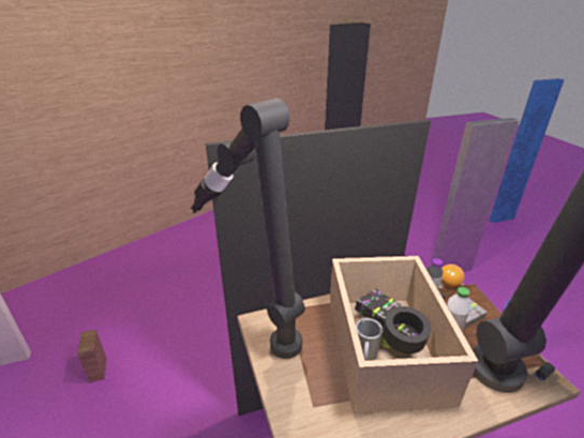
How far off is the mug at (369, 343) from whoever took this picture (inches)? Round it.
Approx. 38 inches.
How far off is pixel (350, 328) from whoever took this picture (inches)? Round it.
Approx. 36 inches.
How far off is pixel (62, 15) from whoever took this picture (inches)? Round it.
Approx. 88 inches.
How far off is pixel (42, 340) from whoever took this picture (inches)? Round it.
Approx. 88 inches.
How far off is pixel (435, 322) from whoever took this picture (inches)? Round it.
Approx. 39 inches.
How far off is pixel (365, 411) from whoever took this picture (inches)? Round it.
Approx. 35 inches.
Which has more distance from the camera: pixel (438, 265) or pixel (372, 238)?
Pixel (372, 238).
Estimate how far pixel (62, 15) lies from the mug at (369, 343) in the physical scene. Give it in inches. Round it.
Approx. 98 inches.
